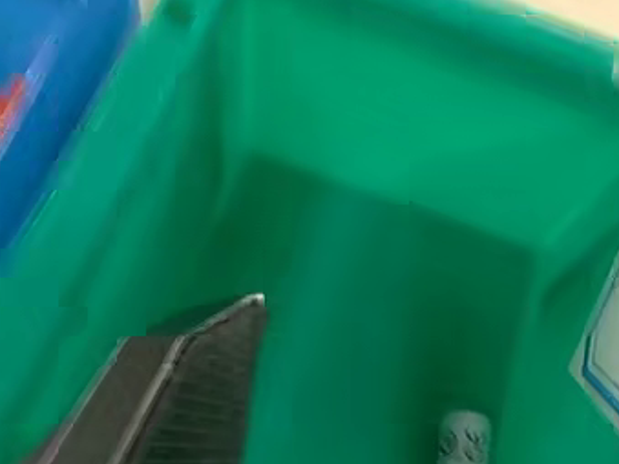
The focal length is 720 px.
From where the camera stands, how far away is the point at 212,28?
15.8 cm

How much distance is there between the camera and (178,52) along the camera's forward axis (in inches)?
5.89

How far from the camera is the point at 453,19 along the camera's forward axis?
16.0 centimetres

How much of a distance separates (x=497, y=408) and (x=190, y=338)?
0.492ft

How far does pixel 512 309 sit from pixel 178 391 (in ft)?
0.54

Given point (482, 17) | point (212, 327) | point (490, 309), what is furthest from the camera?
point (490, 309)

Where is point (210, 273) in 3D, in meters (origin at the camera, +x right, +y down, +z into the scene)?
(-0.027, 0.012, 0.210)

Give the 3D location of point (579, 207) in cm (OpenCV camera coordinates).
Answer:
(7.7, -0.7, 19.8)

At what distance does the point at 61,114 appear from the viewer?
0.523ft

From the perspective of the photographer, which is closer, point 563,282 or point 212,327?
point 212,327

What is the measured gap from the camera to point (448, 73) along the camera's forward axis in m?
0.17

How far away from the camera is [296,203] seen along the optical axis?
0.22 m

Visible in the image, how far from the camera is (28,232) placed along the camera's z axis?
12.9 centimetres

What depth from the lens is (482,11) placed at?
0.16 metres

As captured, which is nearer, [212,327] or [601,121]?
[212,327]

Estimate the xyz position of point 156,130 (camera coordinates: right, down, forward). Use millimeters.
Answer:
(-29, -19, 144)

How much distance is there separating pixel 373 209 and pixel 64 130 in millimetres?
98

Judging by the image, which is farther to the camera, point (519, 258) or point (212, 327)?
point (519, 258)

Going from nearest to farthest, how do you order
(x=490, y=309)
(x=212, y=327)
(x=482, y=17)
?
(x=212, y=327) → (x=482, y=17) → (x=490, y=309)

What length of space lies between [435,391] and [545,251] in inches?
2.27

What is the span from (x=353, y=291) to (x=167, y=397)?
14.9cm

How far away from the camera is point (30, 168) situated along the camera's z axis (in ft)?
0.50

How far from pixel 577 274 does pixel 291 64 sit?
0.309 feet
